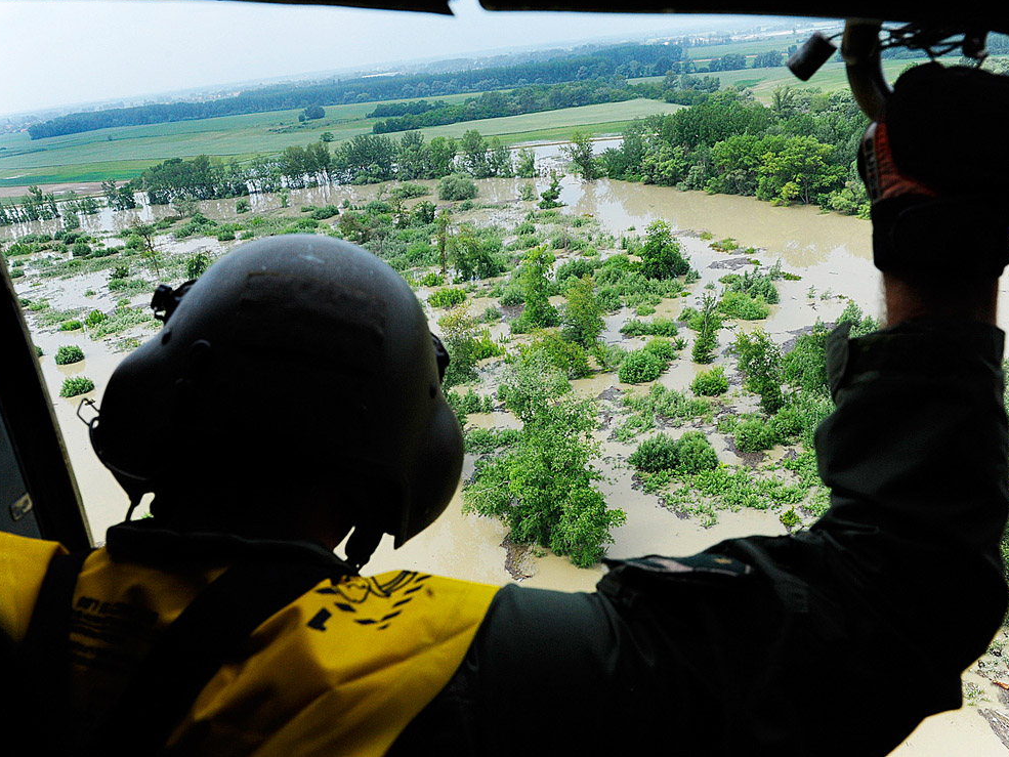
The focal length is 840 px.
[request] How far does the black and red glove at pixel (957, 170) sit from the dark helmet at pixel (289, 386)?
a. 149.5 cm
b. 49.8 cm
c. 71.8 cm
d. 103.7 cm
[reply] b. 49.8 cm
[request] depth of the person wearing helmet at pixel (509, 653)
a. 57.4 cm
b. 82.3 cm
c. 40.1 cm
[reply] a. 57.4 cm
[request] Depth estimate for the black and red glove at pixel (957, 170), please.
a. 17.4 cm
b. 31.4 cm
c. 56.7 cm
d. 9.7 cm
[reply] c. 56.7 cm
